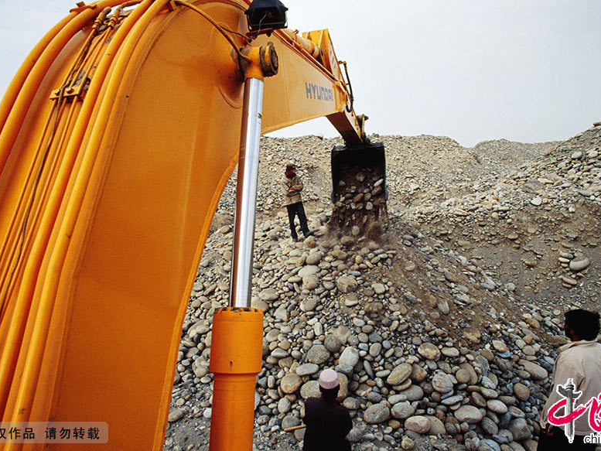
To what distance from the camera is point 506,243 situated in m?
5.90

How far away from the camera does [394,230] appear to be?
513 cm

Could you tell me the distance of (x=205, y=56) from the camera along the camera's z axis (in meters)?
1.58

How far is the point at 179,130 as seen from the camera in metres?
1.41

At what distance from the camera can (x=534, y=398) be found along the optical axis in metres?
3.30

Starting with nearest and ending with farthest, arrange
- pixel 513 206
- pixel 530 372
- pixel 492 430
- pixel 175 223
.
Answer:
pixel 175 223 < pixel 492 430 < pixel 530 372 < pixel 513 206

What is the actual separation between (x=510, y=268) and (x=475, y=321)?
2078 mm

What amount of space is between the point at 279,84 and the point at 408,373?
2686 mm

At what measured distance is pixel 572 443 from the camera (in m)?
2.19

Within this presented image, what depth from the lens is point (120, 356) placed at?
1.09 m

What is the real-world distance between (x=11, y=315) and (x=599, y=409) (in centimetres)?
302

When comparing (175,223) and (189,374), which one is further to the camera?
(189,374)

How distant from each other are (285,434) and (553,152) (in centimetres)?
810

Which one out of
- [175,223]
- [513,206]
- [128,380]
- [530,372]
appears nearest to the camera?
[128,380]

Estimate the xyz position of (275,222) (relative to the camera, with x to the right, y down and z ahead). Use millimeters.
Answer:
(-455, -57, 6681)

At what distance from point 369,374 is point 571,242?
14.5ft

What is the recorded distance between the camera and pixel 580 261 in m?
5.08

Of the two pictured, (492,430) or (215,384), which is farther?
(492,430)

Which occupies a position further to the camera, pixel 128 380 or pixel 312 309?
pixel 312 309

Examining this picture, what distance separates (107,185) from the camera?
1.11m

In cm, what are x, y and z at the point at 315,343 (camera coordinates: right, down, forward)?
(16, 119, 359)

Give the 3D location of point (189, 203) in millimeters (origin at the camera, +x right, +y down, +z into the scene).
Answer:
(-441, -86, 1430)

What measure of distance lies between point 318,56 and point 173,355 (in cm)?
347
